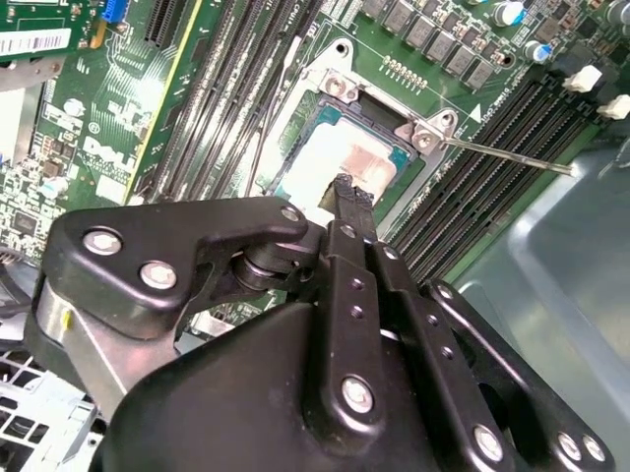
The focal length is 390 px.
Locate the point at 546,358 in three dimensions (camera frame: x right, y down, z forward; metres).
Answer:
(0.091, 0.048, 0.150)

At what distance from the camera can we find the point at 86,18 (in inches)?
5.51

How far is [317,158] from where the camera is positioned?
0.582ft

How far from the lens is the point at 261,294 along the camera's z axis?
11.2 centimetres

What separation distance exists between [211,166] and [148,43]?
0.06m

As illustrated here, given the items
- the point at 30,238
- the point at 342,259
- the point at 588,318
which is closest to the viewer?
the point at 342,259

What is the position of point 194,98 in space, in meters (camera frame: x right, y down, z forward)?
(-0.052, -0.059, 0.171)

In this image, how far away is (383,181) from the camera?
18.2 centimetres

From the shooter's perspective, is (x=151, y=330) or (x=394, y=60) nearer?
(x=151, y=330)

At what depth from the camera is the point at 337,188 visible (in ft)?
0.51

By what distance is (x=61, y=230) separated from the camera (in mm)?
67

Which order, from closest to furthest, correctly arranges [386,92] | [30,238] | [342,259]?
[342,259]
[386,92]
[30,238]

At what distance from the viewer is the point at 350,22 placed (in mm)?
156

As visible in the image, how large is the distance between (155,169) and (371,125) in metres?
0.10

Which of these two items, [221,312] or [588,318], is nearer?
[588,318]

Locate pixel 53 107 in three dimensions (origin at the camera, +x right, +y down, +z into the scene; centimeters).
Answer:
(-12.0, -5.8, 17.8)

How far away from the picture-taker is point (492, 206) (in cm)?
19.5

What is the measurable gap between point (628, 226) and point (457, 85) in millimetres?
87

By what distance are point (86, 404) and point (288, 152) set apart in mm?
207

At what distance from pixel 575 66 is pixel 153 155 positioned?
17.2 cm

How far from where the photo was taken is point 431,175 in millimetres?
188

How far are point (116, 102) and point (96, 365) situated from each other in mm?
149
